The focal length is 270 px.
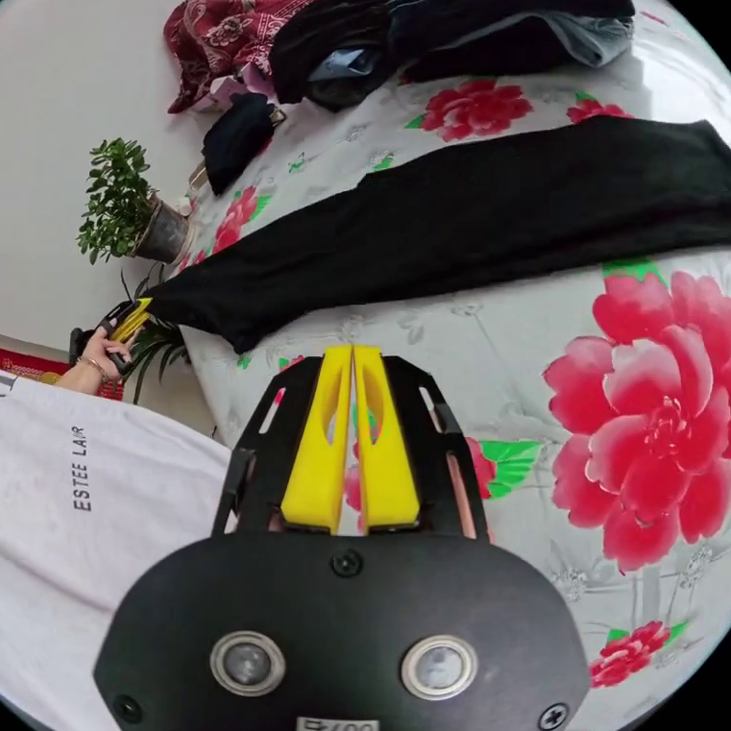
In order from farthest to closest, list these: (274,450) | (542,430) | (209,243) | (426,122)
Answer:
(209,243) → (426,122) → (542,430) → (274,450)

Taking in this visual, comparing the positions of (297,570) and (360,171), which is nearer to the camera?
(297,570)

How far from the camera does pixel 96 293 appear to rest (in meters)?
0.957

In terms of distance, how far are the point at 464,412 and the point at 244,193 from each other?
738 millimetres

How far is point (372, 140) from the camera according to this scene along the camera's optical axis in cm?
34.1

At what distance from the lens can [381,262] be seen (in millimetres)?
279

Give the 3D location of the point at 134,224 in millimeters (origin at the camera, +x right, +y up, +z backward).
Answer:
(-802, 496, -646)

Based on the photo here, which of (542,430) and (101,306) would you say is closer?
(542,430)

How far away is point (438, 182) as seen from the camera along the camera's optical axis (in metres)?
0.253

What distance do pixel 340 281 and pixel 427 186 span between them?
0.150m

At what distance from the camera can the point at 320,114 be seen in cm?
46.1

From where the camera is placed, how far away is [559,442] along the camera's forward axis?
0.167m

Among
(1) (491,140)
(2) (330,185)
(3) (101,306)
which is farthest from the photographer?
(3) (101,306)

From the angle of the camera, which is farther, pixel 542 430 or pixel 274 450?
pixel 542 430

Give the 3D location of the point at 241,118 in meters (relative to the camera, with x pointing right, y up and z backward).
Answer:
(-0.361, 0.763, -0.563)

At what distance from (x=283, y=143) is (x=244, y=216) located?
0.228 meters

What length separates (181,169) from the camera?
36.55 inches

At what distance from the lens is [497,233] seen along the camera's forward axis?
21.2 cm

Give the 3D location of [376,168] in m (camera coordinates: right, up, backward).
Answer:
(0.021, 0.278, -0.325)

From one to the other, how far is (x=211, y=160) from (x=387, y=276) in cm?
86.6

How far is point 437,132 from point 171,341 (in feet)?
5.036

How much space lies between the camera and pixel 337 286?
0.306 metres

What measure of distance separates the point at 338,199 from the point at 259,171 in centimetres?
43.0
